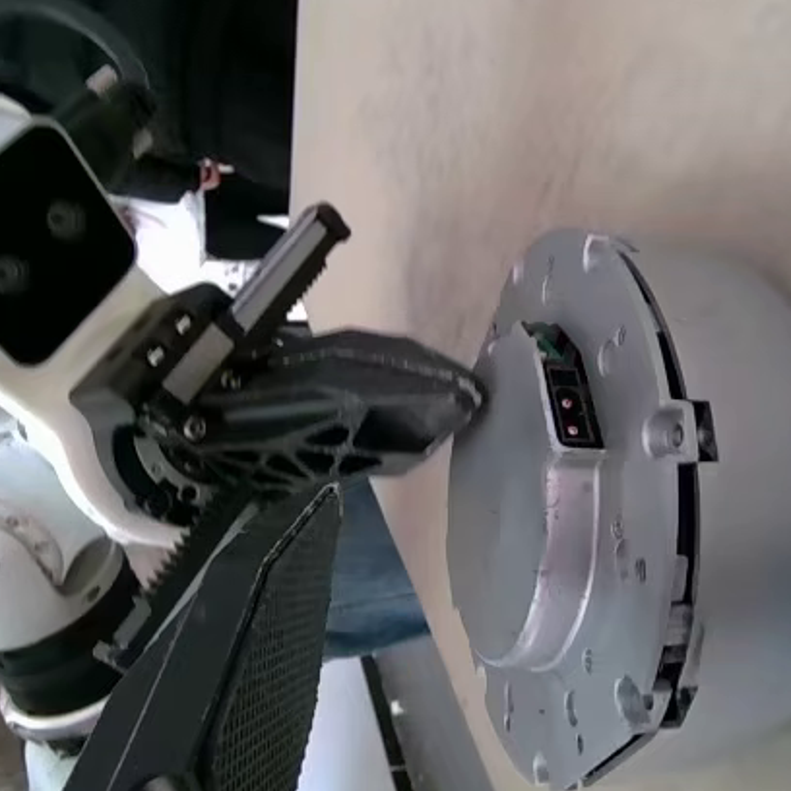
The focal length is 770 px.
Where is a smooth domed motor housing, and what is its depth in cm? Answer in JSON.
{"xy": [762, 499], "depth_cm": 8.8}
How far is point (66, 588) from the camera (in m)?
0.24
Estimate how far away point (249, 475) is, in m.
0.16
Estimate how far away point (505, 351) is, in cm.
12.2
